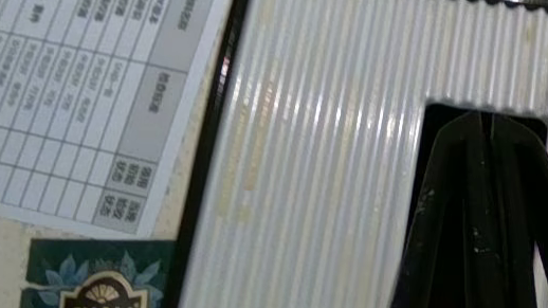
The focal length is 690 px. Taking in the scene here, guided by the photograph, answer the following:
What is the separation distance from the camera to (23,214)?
34.6 cm

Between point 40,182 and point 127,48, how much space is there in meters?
0.075

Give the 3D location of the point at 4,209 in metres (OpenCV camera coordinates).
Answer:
(-0.119, 0.026, 0.348)

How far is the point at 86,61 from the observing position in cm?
36.2

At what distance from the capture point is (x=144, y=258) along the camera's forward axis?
1.076 ft

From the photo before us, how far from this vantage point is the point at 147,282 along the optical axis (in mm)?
324

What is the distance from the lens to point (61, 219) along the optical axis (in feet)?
1.121

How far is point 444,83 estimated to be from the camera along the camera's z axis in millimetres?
168

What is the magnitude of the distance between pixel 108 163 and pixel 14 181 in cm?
4.3

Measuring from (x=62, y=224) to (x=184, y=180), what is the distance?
5.8 centimetres

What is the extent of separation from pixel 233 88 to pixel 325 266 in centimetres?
5.0

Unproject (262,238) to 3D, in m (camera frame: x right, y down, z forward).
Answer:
(-0.002, 0.020, 0.167)

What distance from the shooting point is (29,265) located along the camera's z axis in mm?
338

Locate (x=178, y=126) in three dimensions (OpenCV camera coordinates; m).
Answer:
(-0.043, -0.013, 0.344)

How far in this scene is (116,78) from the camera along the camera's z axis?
357mm

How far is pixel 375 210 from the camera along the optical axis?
6.47 inches

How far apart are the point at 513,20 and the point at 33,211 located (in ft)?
0.822
